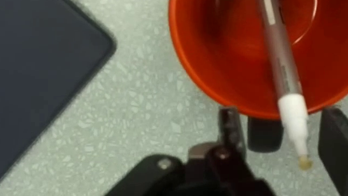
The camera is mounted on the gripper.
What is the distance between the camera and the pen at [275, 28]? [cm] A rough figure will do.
20
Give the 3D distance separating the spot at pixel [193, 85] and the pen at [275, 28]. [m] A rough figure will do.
0.08
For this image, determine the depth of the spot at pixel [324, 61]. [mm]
205
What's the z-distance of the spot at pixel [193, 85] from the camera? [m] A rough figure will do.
0.27
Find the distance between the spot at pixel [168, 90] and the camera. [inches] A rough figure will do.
11
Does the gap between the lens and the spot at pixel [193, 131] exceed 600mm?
no
